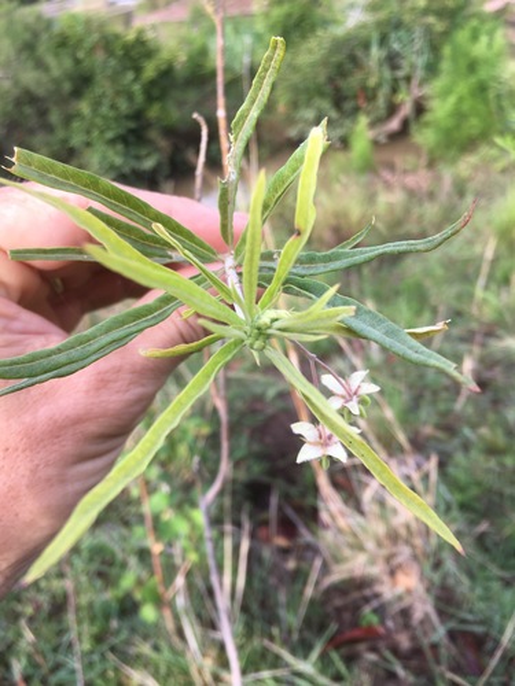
Before I do anything, I need to know how wide the dead twig seen at (157, 564) is. Measure in metres. Digits only.
0.004

Tell me the width of the pink flower seen at (348, 390) in the real world. Measure in metres. Digits only.
0.015

From this vantage point, how far off is the pink flower seen at (348, 390)? Measure in metres. Digits only.
0.301

Roughly how long would you say the narrow green leaf seen at (132, 461) is? Measure in metres. Digits only.
0.084

camera to the dead twig seen at (157, 564) distance pls
Measure in metres. Digits only.
0.534

From where this photo was taken, how far away is the narrow green leaf seen at (132, 461)? Measure in metres. Digits only.
0.265

